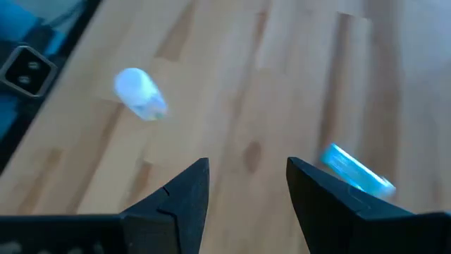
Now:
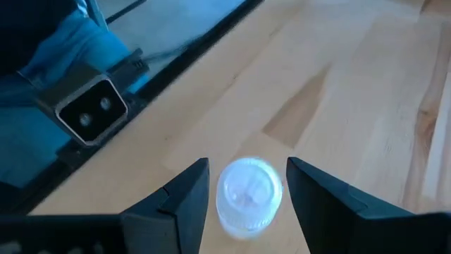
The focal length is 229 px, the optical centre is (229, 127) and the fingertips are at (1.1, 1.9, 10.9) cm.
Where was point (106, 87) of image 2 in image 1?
[28, 54]
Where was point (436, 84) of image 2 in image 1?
out of view
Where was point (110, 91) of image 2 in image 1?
[32, 56]
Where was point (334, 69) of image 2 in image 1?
out of view
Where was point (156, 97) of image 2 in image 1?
[72, 52]
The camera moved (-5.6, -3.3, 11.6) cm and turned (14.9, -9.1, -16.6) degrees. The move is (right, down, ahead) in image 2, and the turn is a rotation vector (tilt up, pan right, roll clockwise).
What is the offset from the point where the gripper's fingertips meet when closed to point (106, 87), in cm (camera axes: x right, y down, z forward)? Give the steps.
Match in image 1: (28, 54)
Lens distortion: small
Corrected for the turn = (28, 54) rotated by (-14.9, 9.1, 16.6) degrees = (111, 79)
Shift in y = 79 - 87 = -8 px, too small to triangulate
Depth ≈ 17.0 cm
Right of the camera ≈ -9.3 cm
Down from the camera ≈ -3.0 cm
Offset = (right, down, depth) - fingertips = (-9.3, -3.0, 17.0) - (1.1, 1.9, 10.9) = (-10.4, -4.9, 6.1) cm
Between the fingers? no
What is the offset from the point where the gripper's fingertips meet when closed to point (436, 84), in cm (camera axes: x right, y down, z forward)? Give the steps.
Match in image 1: out of view, so can't triangulate
Depth ≈ 22.6 cm
Right of the camera ≈ 20.7 cm
Down from the camera ≈ -4.4 cm
Offset = (right, down, depth) - fingertips = (20.7, -4.4, 22.6) - (1.1, 1.9, 10.9) = (19.6, -6.3, 11.7) cm
Between the fingers? no
